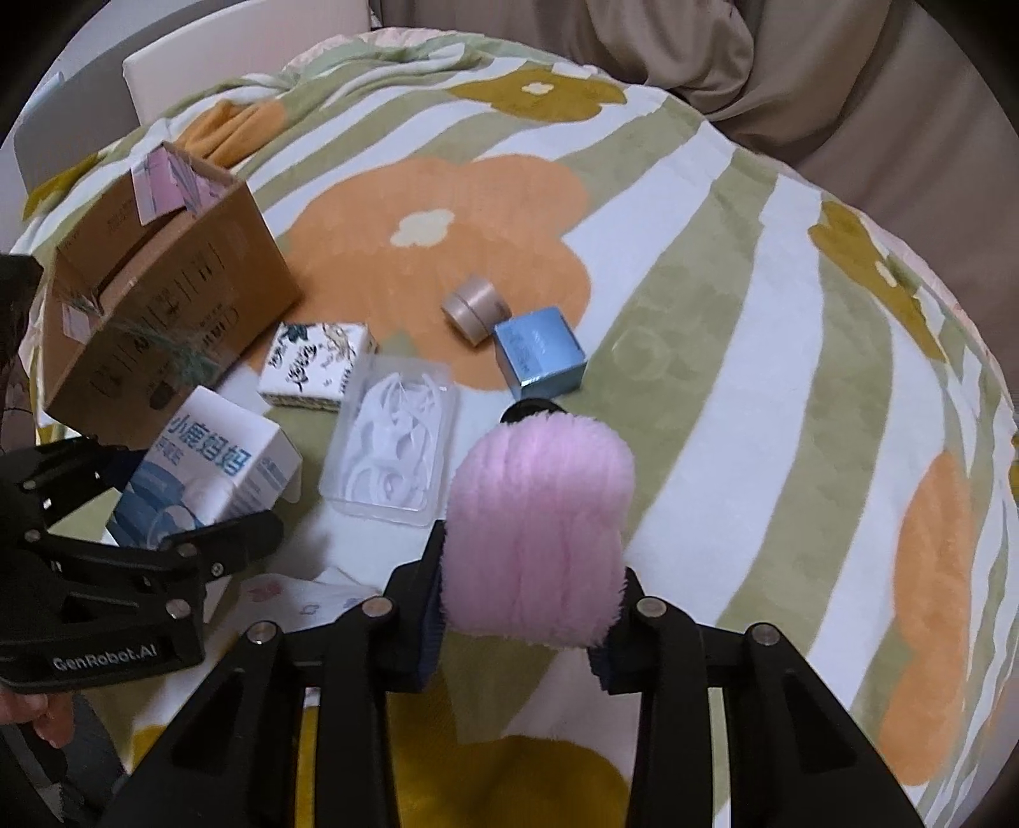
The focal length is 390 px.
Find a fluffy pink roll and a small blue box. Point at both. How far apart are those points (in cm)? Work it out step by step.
Fluffy pink roll: pixel (542, 493), depth: about 7.9 cm
Small blue box: pixel (539, 355), depth: about 19.1 cm
Difference in the image plane: about 5.2 cm
Depth difference = 19.1 - 7.9 = 11.2 cm
Straight-line distance = sqrt(difference in the image plane^2 + depth difference^2) = sqrt(5.2^2 + 11.2^2) = 12.3 cm
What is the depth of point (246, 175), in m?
0.326
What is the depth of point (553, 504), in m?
0.078
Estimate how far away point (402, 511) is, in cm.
18.1
